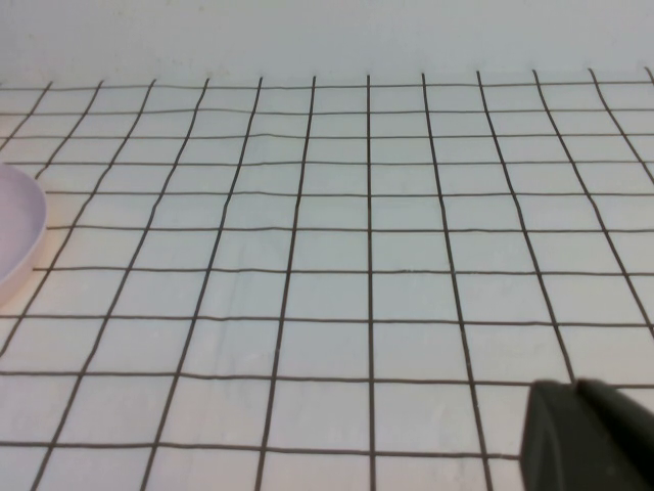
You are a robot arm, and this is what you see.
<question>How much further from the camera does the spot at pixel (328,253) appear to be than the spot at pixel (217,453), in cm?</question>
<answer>10.6 cm</answer>
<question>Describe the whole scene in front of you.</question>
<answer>A white surface covered in a grid of thin dark lines stretches away from me, with a plain pale area beyond it. Part of a pale, slightly purple rounded object is visible at the left edge. A dark shape, probably part of my gripper, pokes in at the bottom right.</answer>
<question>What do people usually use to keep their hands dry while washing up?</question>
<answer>Rubber gloves.</answer>
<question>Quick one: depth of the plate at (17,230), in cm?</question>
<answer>41.9 cm</answer>
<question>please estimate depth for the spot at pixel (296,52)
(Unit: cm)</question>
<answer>57.5 cm</answer>
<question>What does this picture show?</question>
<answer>It shows a white surface marked with a grid of dark lines, with part of a pale rounded object at the left edge and something dark in the bottom right corner.</answer>
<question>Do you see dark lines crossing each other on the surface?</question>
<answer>Yes, dark lines cross each other all over it.</answer>
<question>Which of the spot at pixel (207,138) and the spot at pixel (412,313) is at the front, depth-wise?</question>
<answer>The spot at pixel (412,313)</answer>
